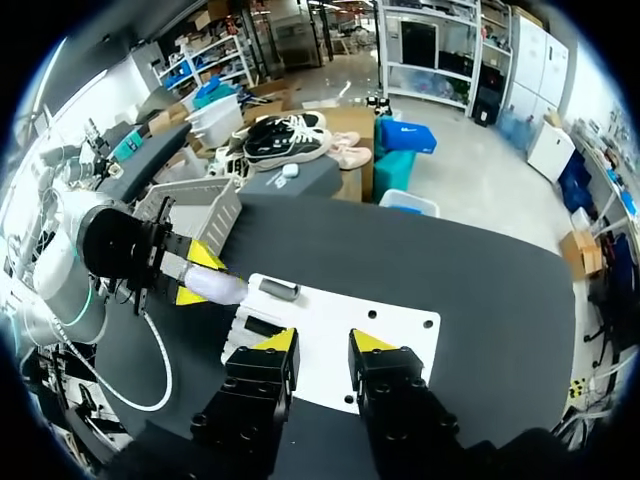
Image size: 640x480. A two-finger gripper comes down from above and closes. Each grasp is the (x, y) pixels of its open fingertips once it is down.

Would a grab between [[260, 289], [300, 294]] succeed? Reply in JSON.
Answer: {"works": false, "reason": "finger_hits_object"}

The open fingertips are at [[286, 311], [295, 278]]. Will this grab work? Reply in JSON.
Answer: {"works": true}

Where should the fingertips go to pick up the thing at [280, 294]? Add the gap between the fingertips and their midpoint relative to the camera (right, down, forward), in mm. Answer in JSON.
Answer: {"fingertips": [[279, 306], [288, 281]], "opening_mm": 41, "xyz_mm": [-60, 63, 304]}

